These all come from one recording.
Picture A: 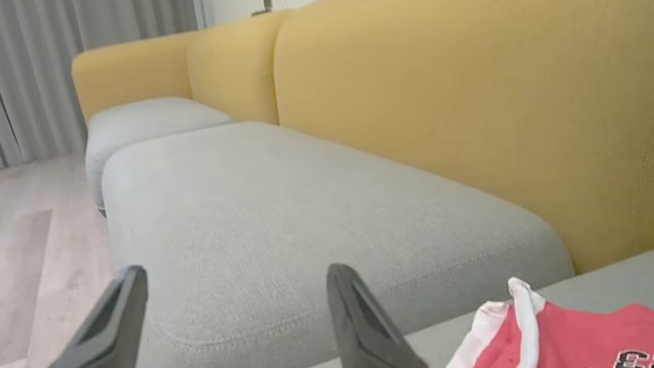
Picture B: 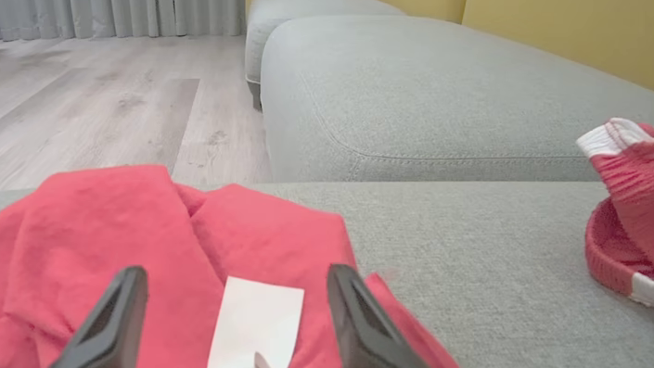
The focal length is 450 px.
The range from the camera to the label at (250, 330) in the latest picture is 0.130 m.
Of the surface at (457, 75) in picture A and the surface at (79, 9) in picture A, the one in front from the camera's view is the surface at (457, 75) in picture A.
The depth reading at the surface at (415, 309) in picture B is 0.210 m.
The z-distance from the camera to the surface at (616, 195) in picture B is 0.222 m.
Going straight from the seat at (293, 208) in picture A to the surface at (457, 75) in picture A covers 0.367 m.
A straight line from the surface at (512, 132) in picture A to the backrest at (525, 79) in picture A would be 0.076 m long.
